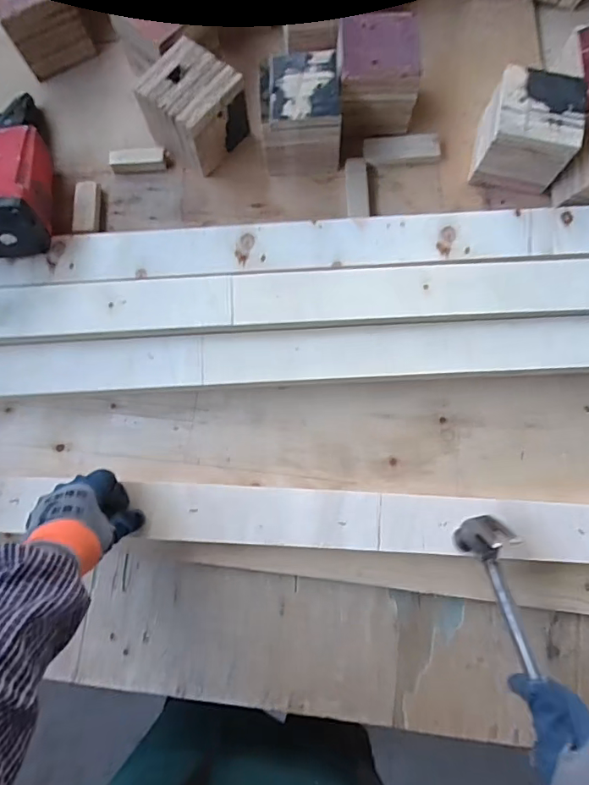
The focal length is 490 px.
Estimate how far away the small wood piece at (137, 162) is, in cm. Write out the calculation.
Edges: (108, 164), (171, 159)
Real size ≈ 7.7 cm
Apparent size = √((171 - 108)² + (164 - 159)²) = 63 px
Depth = focal length · real size / apparent size = 490 · 7.7 / 63 = 59.9 cm
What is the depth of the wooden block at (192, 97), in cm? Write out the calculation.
Edges: (152, 65), (237, 146)
Real size ≈ 13.8 cm
Apparent size = √((237 - 152)² + (146 - 65)²) = 117 px
Depth = focal length · real size / apparent size = 490 · 13.8 / 117 = 57.8 cm
